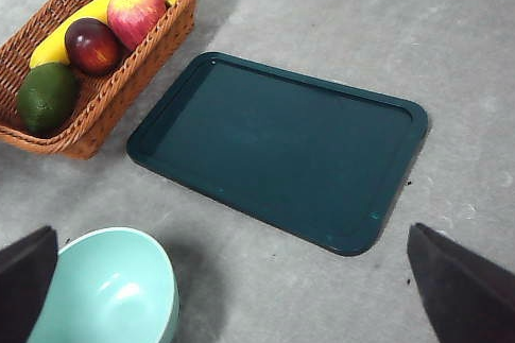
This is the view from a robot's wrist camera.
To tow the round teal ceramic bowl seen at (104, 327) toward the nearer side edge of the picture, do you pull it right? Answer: no
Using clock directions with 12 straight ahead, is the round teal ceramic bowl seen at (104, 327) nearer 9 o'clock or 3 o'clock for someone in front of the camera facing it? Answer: 3 o'clock
